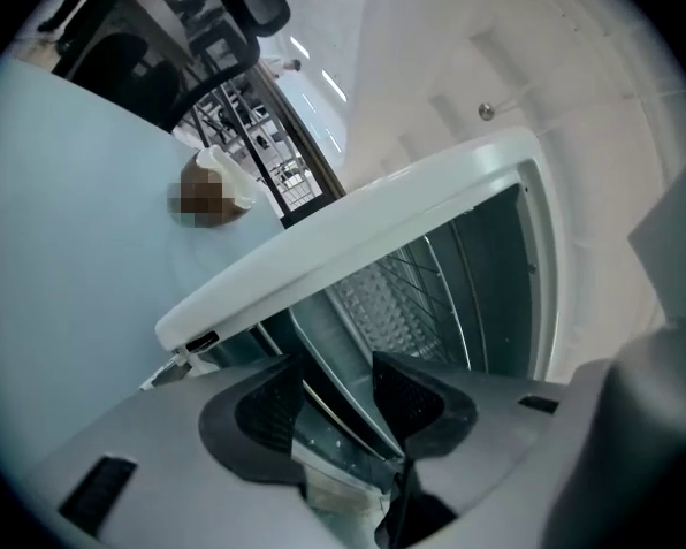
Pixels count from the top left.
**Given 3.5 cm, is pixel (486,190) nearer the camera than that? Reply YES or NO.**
NO

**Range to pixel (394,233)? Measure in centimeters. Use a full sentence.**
The camera sees pixel (394,233) at a depth of 6.6 cm.

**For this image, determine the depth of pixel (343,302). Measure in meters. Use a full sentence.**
From the lens, pixel (343,302) is about 0.336 m away.

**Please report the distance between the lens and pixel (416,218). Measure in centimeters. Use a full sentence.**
From the viewpoint of this photo, pixel (416,218) is 6.5 cm away.

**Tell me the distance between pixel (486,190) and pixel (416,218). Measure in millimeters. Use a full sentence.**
Pixel (486,190) and pixel (416,218) are 43 mm apart.

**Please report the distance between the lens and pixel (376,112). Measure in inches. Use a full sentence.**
Seen from the camera, pixel (376,112) lies at a depth of 91.9 in.

